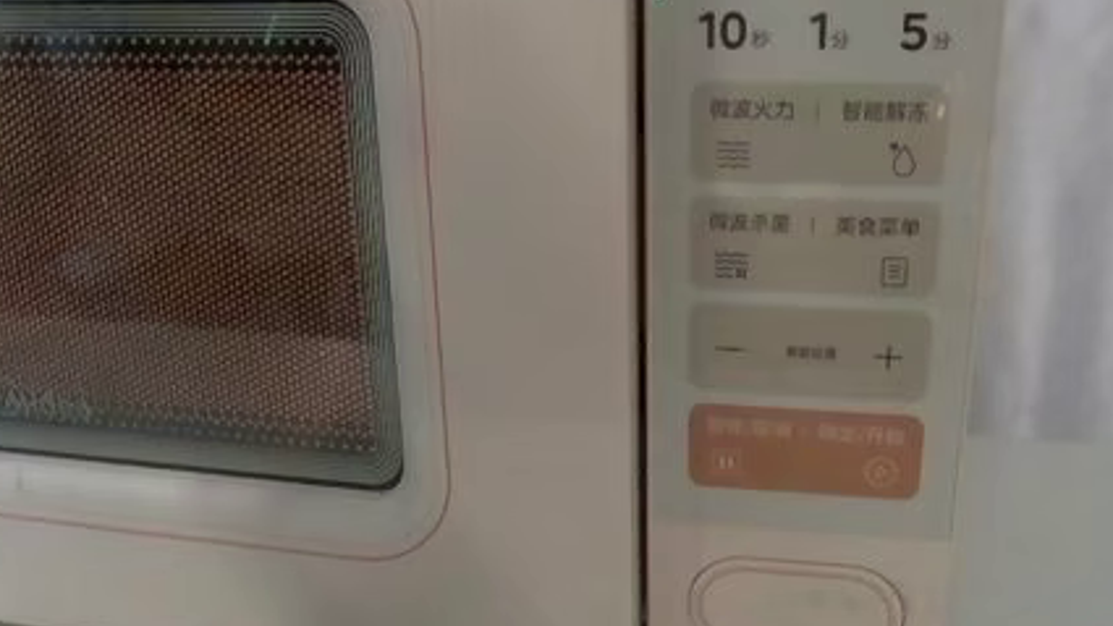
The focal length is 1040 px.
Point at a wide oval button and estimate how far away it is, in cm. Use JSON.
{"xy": [797, 608], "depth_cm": 27.8}
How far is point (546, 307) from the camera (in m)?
0.26
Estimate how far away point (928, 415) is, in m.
0.25
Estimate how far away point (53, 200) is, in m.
0.28
